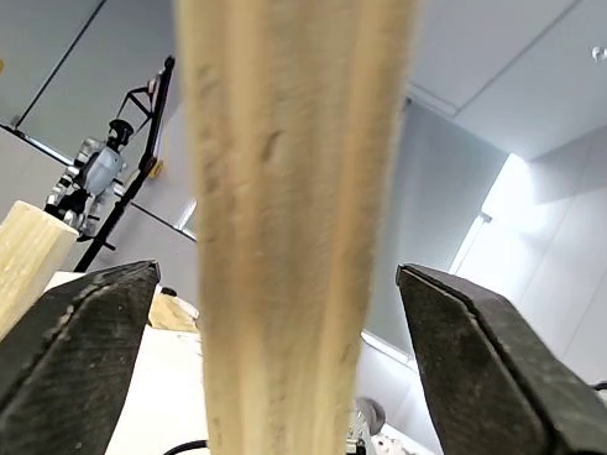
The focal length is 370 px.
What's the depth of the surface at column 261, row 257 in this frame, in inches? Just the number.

3

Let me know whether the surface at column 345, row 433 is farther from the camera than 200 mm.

no

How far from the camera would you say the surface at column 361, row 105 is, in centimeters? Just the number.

8

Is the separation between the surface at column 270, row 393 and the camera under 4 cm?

no

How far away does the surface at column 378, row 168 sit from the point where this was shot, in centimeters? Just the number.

8

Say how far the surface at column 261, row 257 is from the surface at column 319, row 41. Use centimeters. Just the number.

4

